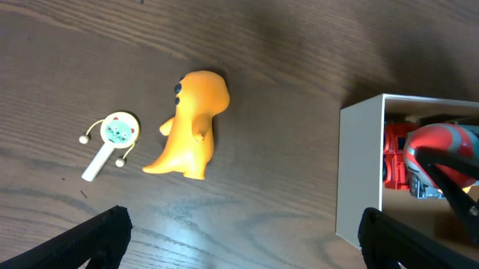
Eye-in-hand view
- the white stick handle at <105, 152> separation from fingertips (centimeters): 29.6
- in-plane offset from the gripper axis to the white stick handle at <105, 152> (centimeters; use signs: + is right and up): (-18.4, -9.3)
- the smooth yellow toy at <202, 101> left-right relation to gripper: left
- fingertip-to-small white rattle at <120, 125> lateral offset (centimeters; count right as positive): -16.6
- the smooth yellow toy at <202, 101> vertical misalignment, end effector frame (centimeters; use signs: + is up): -2.1
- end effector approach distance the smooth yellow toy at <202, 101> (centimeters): 21.0
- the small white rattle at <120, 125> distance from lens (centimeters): 33.3
